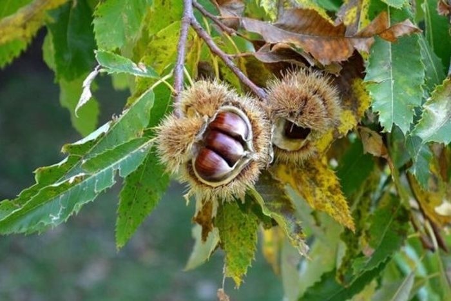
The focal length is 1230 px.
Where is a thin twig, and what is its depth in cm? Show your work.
Pixel: (227, 59)
Edges: (191, 20), (264, 98)
Apparent size = √((264 - 191)² + (98 - 20)²) = 107 px
Physical size ≈ 7.4 cm
Distance = focal length × physical size / apparent size = 1230 × 7.4 / 107 = 85.1 cm
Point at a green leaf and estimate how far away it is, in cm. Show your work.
Pixel: (395, 79)
Edges: (390, 131), (398, 11)
Apparent size = √((398 - 390)² + (131 - 11)²) = 120 px
Physical size ≈ 8.4 cm
Distance = focal length × physical size / apparent size = 1230 × 8.4 / 120 = 86.1 cm
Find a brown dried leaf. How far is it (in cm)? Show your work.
Pixel: (325, 33)
Edges: (243, 26), (417, 31)
Apparent size = √((417 - 243)² + (31 - 26)²) = 174 px
Physical size ≈ 12.3 cm
Distance = focal length × physical size / apparent size = 1230 × 12.3 / 174 = 86.9 cm
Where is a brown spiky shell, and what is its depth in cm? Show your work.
Pixel: (192, 132)
Edges: (183, 92), (244, 193)
Apparent size = √((244 - 183)² + (193 - 92)²) = 118 px
Physical size ≈ 7.6 cm
Distance = focal length × physical size / apparent size = 1230 × 7.6 / 118 = 79.2 cm
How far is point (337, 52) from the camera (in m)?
0.866
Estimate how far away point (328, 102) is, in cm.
85.3
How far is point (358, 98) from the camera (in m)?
0.891
